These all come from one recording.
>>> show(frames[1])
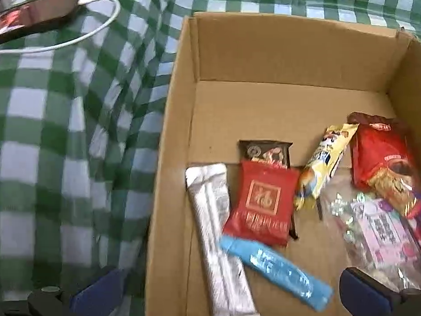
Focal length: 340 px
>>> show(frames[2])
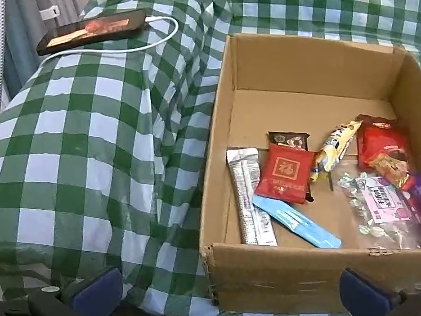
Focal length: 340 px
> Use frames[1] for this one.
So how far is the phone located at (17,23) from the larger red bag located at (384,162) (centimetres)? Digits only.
43.4
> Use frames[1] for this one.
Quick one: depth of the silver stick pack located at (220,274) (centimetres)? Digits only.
28.0
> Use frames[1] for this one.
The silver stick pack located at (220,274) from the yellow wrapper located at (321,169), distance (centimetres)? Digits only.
14.1
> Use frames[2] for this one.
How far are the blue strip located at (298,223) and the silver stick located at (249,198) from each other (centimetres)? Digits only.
6.4
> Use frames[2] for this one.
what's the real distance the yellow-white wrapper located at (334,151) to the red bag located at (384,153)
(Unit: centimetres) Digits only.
7.8
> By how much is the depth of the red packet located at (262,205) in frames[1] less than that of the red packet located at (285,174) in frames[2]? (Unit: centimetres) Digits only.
9.0
